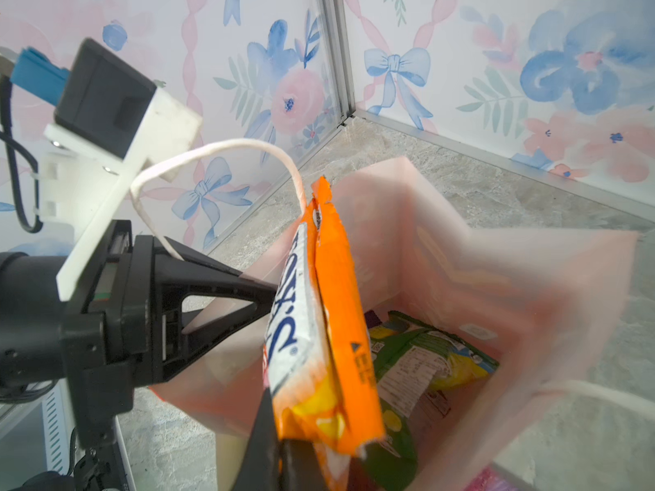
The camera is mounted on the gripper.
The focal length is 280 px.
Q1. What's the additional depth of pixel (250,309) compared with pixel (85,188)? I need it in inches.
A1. 2.9 in

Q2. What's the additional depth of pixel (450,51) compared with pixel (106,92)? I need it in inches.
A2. 15.0 in

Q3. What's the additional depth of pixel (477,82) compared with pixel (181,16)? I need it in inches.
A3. 4.2 in

